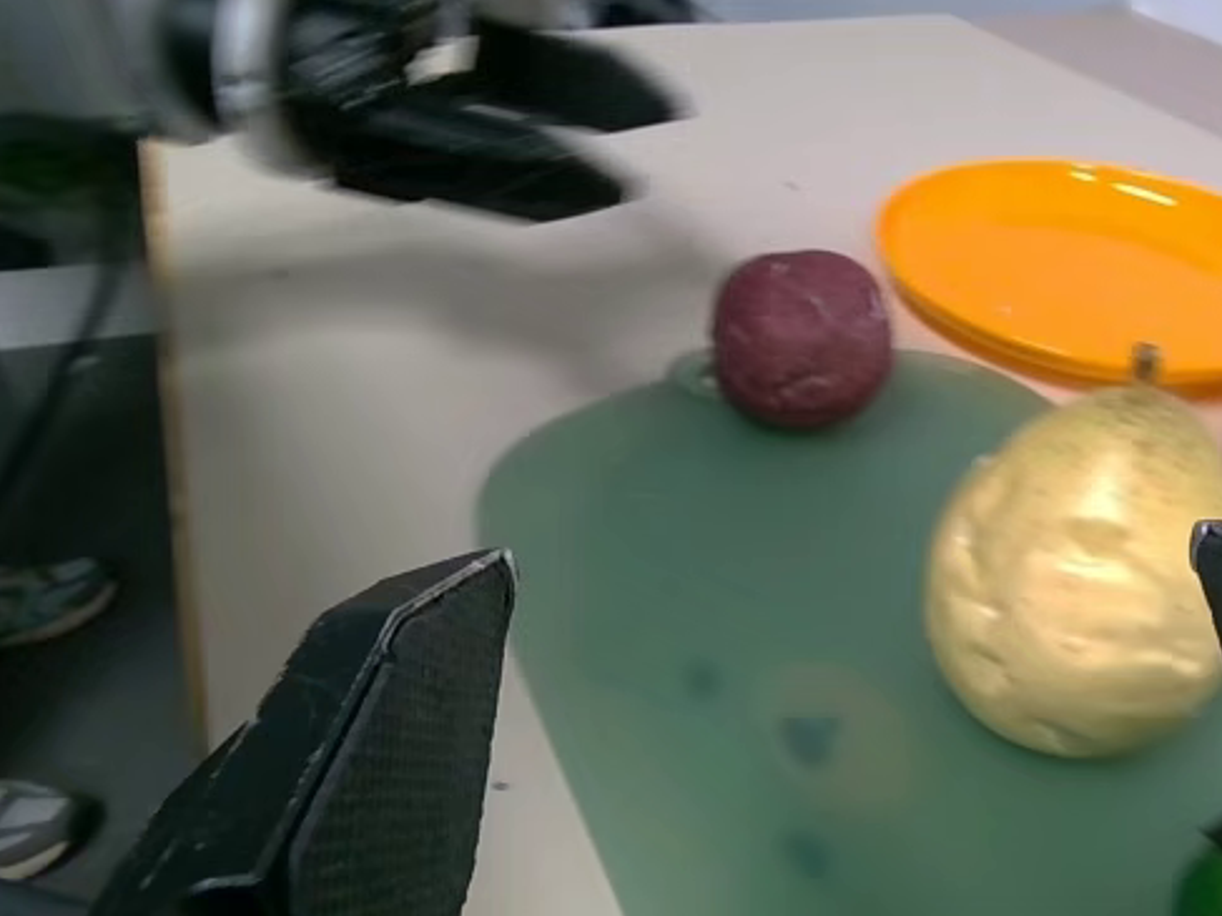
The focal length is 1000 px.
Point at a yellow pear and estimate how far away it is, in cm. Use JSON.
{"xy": [1067, 618], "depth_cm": 19.5}
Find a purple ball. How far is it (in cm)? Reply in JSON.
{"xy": [801, 317], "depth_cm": 29.9}
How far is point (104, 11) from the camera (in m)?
0.260
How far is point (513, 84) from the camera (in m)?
0.320
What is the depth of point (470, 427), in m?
0.325
